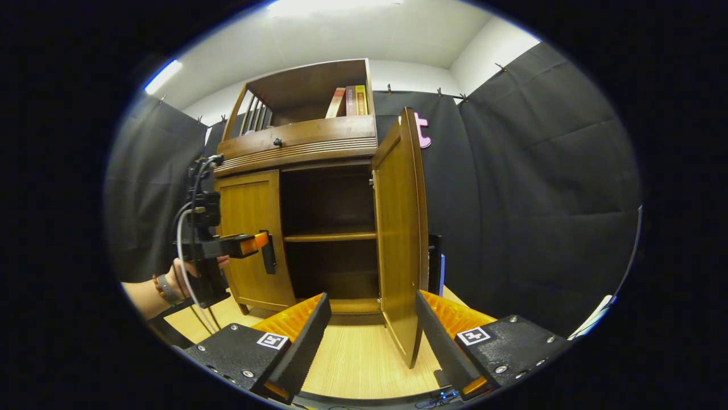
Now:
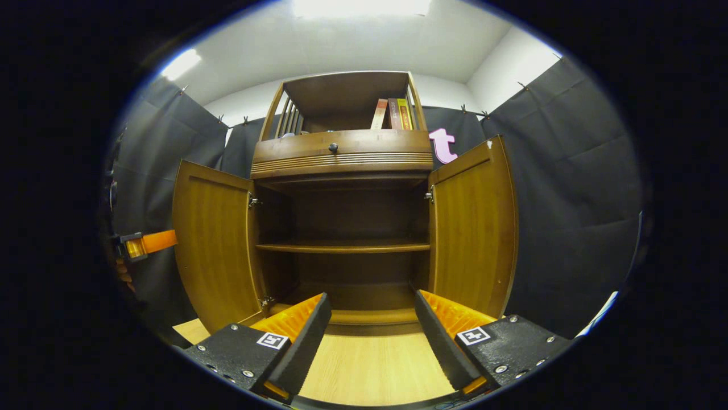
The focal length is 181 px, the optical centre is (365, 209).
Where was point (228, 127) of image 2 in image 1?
[208, 127]
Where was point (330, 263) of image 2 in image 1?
[300, 252]
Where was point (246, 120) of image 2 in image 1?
[223, 118]
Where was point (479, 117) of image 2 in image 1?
[457, 100]
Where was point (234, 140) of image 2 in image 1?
[212, 139]
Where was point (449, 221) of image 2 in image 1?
[384, 207]
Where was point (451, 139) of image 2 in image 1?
[424, 122]
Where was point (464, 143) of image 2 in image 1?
[438, 126]
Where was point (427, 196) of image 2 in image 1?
[370, 182]
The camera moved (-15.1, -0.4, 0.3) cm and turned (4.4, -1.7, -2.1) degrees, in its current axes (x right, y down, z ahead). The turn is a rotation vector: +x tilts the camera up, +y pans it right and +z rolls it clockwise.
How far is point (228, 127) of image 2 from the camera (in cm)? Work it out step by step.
In image 1: (208, 127)
Lens distortion: too large to triangulate
Depth by eye ≈ 106.9 cm
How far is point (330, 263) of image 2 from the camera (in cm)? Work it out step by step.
In image 1: (300, 252)
Lens distortion: too large to triangulate
Depth by eye ≈ 90.3 cm
